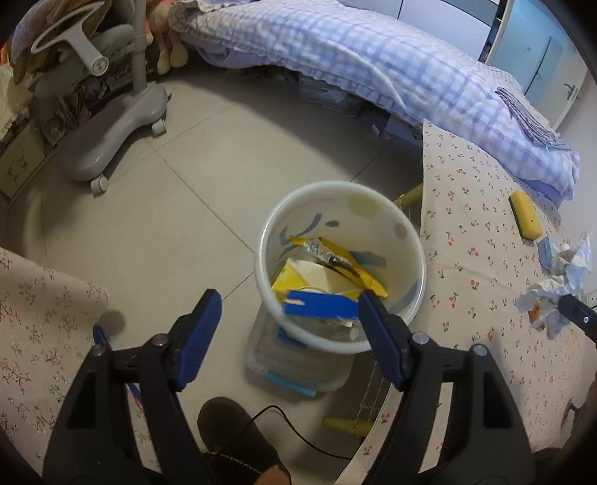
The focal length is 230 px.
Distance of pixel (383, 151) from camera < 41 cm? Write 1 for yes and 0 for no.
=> 0
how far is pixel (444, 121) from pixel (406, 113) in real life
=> ~10.6 cm.
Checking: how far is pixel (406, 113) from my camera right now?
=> ~46.3 cm.
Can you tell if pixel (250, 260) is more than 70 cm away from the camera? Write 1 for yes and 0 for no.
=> 0
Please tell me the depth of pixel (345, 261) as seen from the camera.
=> ~31.2 cm.
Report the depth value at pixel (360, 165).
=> ~70.7 cm.
